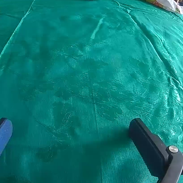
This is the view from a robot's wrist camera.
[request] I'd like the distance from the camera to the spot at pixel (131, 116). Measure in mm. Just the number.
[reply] 127
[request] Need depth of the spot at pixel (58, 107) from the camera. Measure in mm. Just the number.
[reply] 123
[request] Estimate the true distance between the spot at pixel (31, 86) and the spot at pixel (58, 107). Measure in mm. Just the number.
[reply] 37
